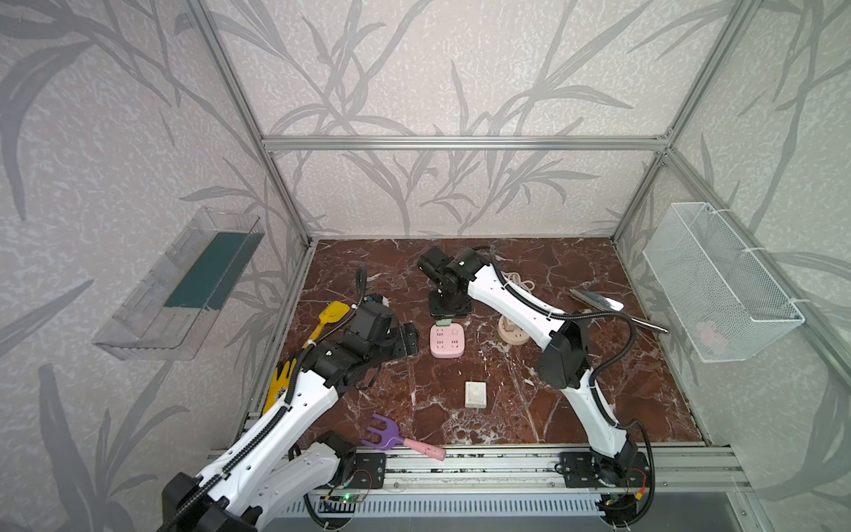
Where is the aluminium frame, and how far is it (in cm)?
(675, 468), 76.9 cm
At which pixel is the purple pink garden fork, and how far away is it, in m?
(390, 439), 0.780 m
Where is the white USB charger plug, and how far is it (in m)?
(475, 393), 0.844 m
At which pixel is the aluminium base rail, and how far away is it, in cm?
(677, 471), 76.7 cm
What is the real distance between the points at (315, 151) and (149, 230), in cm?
50.1
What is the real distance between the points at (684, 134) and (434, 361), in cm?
96.2
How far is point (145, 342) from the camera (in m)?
0.619
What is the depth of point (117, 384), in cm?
57.0
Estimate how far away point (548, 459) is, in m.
0.789
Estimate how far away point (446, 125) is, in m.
0.951
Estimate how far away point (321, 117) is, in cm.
92.7
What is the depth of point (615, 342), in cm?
97.0
